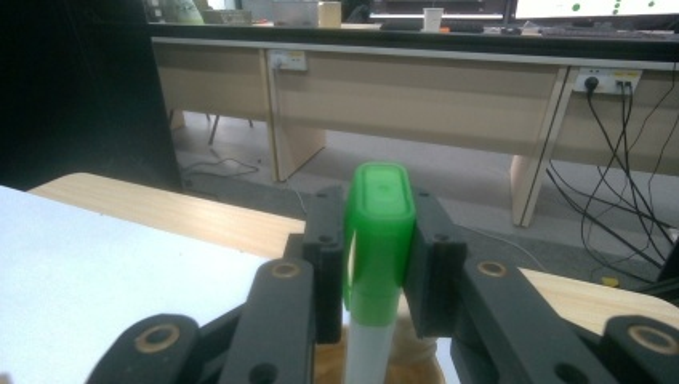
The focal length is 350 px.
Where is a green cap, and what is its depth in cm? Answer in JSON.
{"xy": [380, 204], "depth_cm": 8.8}
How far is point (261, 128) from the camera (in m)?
2.54
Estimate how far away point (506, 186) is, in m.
1.86
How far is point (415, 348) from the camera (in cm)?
15.7
